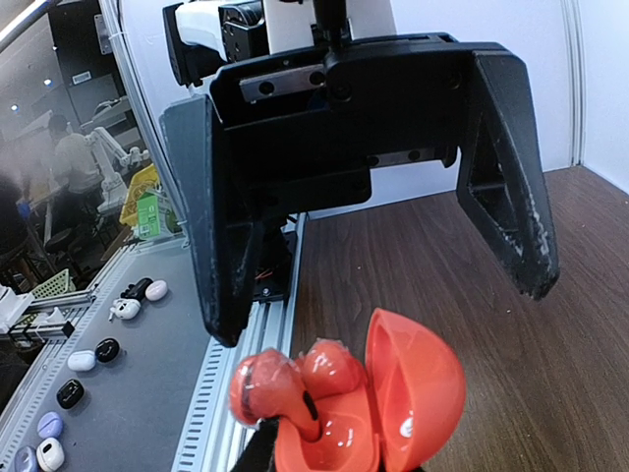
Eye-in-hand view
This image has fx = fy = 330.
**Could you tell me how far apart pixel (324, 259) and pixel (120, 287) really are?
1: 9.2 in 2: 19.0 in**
2: 19.0 in

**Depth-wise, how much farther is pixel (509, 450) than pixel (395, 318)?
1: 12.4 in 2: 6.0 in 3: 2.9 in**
2: 6.0 in

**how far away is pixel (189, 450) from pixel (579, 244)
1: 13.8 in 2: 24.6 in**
2: 24.6 in

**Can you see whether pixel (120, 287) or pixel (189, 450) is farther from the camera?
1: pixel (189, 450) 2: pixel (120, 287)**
2: pixel (120, 287)

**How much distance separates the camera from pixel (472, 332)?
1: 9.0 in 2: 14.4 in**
2: 14.4 in

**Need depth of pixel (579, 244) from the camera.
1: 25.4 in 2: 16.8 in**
2: 16.8 in

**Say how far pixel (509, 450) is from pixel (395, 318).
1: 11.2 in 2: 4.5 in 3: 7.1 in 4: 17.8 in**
1: 11.2 in

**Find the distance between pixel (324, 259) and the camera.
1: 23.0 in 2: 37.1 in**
1: 23.0 in

